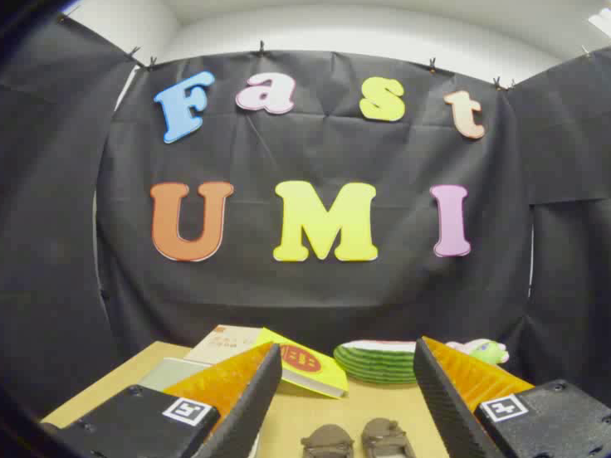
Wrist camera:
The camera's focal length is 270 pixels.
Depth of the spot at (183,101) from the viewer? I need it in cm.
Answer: Its depth is about 93.4 cm.
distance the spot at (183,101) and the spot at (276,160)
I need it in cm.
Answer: My estimate is 55.8 cm.
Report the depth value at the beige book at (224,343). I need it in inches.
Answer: 25.8 in or so.
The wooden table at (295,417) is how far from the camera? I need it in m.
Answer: Around 0.464 m.
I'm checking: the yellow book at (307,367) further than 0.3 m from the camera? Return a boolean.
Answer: true
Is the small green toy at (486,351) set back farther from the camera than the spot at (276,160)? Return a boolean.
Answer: false
